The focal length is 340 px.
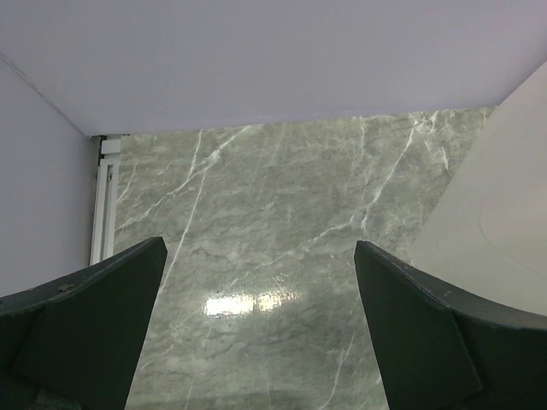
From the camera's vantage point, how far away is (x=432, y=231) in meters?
0.380

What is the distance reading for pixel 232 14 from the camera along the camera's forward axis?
0.313 meters

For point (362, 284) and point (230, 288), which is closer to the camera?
point (362, 284)

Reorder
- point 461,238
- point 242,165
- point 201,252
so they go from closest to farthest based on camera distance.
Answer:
point 461,238 → point 201,252 → point 242,165

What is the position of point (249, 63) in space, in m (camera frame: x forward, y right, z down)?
(0.372, -0.026, -0.160)

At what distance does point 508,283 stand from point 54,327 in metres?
0.346

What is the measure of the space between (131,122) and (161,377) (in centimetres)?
33.1

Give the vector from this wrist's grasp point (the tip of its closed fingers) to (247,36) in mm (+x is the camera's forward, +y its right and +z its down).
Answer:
(188, -19, -191)

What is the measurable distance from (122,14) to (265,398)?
418 mm

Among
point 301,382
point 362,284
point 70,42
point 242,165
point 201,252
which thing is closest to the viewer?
point 362,284

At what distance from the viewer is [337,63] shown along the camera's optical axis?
1.246 feet

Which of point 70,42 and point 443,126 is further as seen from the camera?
point 443,126

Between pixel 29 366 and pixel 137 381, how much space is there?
37.0 centimetres

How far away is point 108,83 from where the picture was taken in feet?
1.276

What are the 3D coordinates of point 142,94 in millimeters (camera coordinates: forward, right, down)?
(411, -161, -139)

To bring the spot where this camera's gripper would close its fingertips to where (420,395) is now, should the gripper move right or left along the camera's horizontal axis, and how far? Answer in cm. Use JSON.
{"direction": "right", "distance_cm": 4.4}

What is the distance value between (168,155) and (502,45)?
0.424 m

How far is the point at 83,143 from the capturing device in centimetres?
48.1

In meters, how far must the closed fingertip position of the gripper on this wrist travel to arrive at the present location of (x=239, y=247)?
0.276

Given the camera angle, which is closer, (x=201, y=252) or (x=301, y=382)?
(x=301, y=382)

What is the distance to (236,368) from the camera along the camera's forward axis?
38.1 cm

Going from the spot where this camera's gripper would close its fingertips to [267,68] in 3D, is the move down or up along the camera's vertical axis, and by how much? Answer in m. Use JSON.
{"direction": "up", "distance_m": 0.176}

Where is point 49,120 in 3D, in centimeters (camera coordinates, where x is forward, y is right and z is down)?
(41.3, -27.9, -10.8)

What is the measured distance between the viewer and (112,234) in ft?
1.428

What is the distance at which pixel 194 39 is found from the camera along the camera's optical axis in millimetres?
338

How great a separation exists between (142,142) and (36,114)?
12.5 centimetres

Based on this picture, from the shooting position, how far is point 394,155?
450mm
